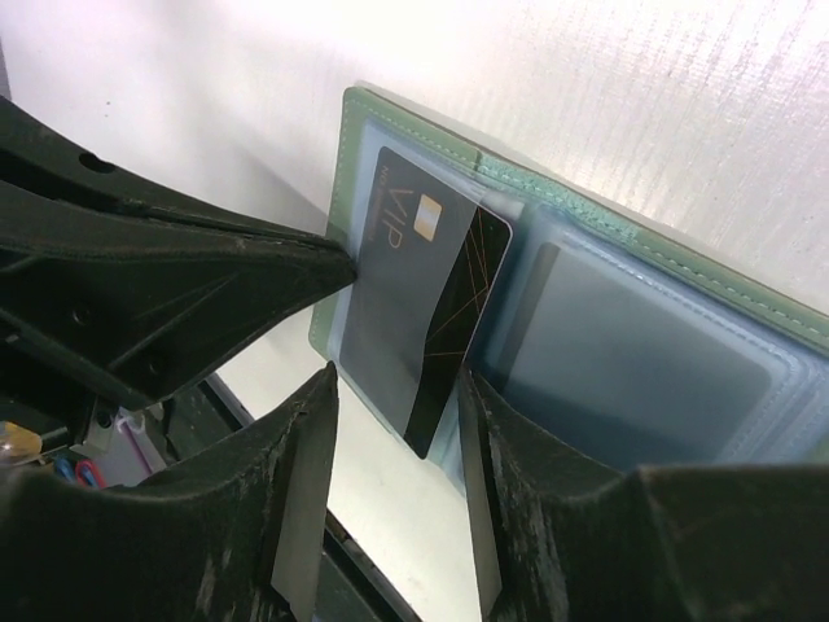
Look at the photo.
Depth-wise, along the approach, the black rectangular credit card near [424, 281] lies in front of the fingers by 2.2 cm.
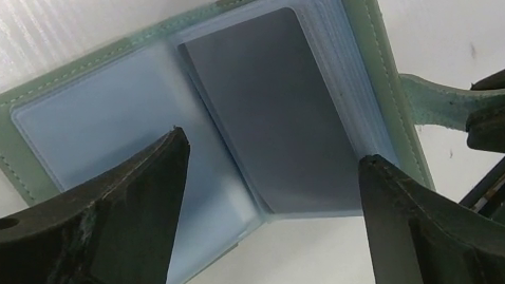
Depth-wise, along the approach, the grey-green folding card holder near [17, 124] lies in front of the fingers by 0.7 cm.
